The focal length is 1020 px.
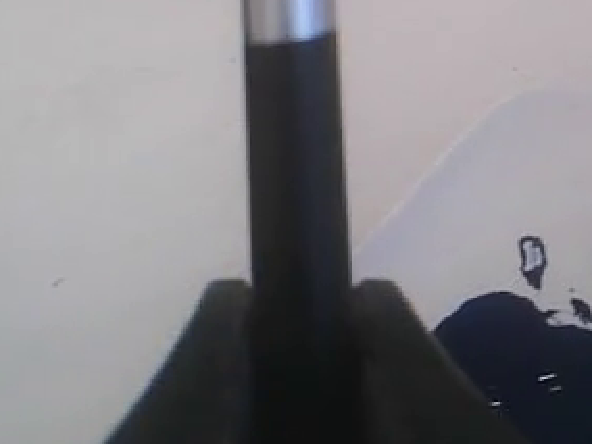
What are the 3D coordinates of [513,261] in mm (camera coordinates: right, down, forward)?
(73, 13, 351)

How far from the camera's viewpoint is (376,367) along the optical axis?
0.101 m

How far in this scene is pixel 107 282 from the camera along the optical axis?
0.395 m

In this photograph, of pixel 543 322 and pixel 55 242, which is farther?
pixel 55 242

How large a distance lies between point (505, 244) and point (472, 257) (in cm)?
1.3

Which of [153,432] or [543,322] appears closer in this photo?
[153,432]

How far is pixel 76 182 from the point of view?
44.5cm

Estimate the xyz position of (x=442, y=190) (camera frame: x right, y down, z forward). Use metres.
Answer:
(0.054, -0.012, 0.382)

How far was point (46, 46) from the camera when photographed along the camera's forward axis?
21.10 inches

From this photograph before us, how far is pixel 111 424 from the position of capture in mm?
347

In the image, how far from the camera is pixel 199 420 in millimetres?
92

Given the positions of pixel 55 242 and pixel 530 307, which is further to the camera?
pixel 55 242

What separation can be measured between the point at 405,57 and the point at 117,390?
0.635 ft

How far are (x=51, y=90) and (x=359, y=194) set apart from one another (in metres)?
0.190

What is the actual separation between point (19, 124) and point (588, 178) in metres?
0.267

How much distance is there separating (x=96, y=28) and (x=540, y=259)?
291 mm

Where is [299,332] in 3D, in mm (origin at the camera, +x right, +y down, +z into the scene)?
(0, 11, 108)

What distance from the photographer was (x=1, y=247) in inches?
16.78

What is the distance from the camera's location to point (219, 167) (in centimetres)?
42.8

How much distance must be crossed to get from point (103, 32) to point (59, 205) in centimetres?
13.4

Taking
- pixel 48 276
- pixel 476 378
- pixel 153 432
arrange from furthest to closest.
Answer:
pixel 48 276
pixel 476 378
pixel 153 432

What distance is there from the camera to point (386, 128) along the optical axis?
41.9 centimetres

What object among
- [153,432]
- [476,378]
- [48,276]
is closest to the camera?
[153,432]
